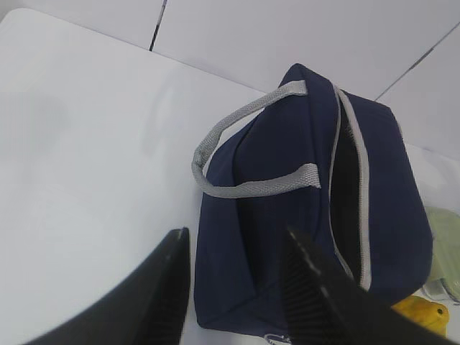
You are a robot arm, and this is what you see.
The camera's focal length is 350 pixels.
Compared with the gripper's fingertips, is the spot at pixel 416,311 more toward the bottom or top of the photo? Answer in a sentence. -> The spot at pixel 416,311 is nearer the bottom of the photo than the gripper's fingertips.
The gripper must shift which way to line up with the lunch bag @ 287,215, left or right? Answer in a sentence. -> Horizontally, the lunch bag @ 287,215 is offset from the gripper to the right.
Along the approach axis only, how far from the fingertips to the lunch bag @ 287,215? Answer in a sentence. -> Along the tool axis, the lunch bag @ 287,215 sits beyond the tool tip by 0.141 m.
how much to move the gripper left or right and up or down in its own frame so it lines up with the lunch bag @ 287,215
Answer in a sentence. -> To line the gripper up with the lunch bag @ 287,215 in its own frame, it should move 0.041 m to the right and 0.062 m down.
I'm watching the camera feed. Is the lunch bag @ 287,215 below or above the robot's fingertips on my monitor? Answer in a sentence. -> The lunch bag @ 287,215 appears above the robot's fingertips in the image.
